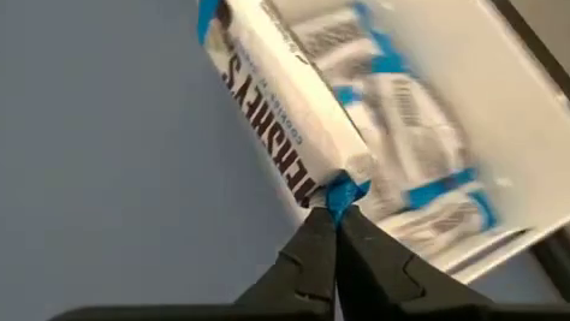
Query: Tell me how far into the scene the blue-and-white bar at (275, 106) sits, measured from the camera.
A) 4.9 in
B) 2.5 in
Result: A
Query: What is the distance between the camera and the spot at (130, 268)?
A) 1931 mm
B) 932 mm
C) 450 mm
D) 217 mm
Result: D
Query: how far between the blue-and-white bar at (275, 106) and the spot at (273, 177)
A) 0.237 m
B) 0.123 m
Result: B
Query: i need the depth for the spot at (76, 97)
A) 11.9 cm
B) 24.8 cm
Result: B
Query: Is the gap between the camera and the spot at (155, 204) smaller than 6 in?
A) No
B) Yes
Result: A
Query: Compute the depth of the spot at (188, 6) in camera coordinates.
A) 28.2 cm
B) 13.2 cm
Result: A
